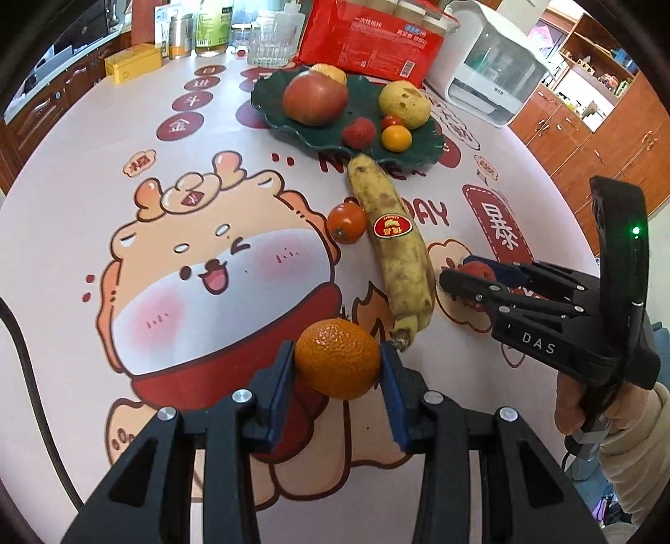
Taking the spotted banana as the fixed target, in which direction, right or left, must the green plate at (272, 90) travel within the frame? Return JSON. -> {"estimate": "right"}
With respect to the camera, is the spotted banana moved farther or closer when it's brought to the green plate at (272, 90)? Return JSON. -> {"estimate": "farther"}
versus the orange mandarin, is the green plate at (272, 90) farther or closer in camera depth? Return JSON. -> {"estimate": "farther"}
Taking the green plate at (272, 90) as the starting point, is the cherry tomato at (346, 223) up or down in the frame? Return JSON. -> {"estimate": "down"}
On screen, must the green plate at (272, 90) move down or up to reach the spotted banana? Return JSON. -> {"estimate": "down"}
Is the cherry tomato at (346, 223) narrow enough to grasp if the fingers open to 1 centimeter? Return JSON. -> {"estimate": false}
